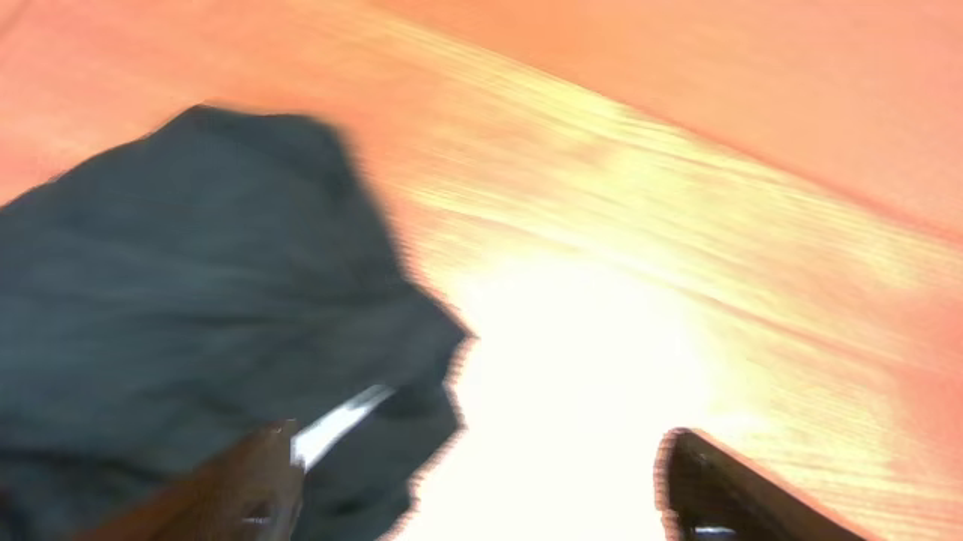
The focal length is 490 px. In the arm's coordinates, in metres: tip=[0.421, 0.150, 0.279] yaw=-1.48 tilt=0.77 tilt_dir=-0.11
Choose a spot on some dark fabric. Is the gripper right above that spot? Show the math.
Dark fabric: pixel (212, 302)
Spot straight below the gripper: (406, 425)
Offset right in the image ≈ -0.143 m
Offset up in the image ≈ 0.082 m
Image right, in the arm's axes = (cos(yaw), sin(yaw)) = (cos(-1.48), sin(-1.48)) = (0.091, -0.996)
Image up, in the arm's axes = (-sin(yaw), cos(yaw)) = (0.996, 0.091)
Move = offset right × image right + offset up × image up = -0.143 × (0.091, -0.996) + 0.082 × (0.996, 0.091) = (0.069, 0.150) m
Target = tip + move = (0.421, 0.150) + (0.069, 0.150) = (0.490, 0.300) m
Length of the move = √(0.069² + 0.150²) = 0.165 m
Lined up (within 0.02 m)? 0.165 ≥ 0.02, so no
